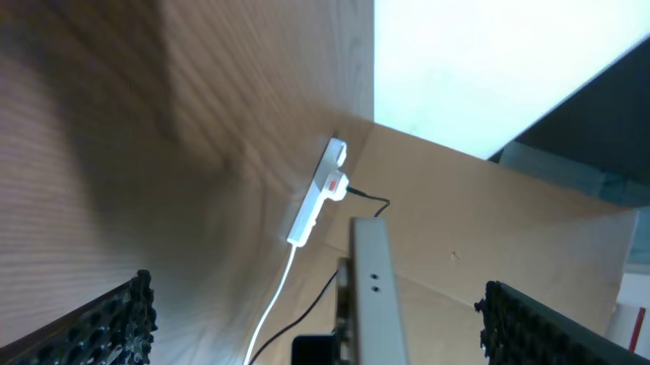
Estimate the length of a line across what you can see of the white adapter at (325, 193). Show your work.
True size ≈ 20.4 cm
Edge pixels: (303, 245), (346, 145)
Size in pixels = √((346 - 303)² + (245 - 145)²) = 109 px
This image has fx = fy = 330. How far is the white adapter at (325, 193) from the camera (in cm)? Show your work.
Depth = focal length × true size / size in pixels = 330 × 20.4 / 109 = 61.8 cm
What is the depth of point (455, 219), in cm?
94.8
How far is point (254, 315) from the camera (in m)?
0.60
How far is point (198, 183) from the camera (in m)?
0.27
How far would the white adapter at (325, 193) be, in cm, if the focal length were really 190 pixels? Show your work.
Depth = focal length × true size / size in pixels = 190 × 20.4 / 109 = 35.6 cm
